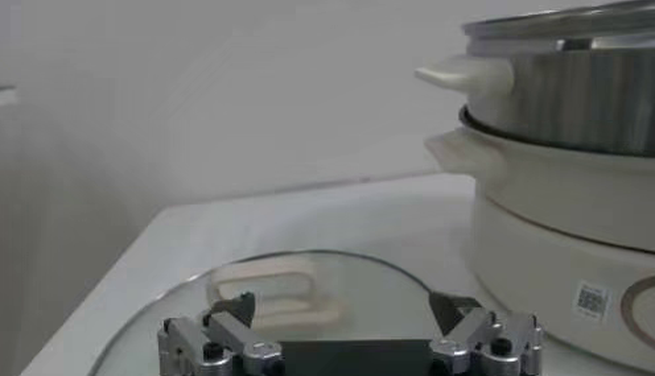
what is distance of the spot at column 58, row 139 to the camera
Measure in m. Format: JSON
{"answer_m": 0.682}

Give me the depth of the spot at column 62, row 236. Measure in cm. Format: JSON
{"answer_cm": 74.0}

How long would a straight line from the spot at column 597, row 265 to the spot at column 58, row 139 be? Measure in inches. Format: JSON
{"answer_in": 28.9}

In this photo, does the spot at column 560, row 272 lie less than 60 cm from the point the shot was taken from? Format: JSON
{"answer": true}

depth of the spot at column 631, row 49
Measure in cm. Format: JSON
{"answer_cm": 22.5}

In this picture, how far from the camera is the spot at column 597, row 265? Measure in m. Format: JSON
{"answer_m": 0.263}

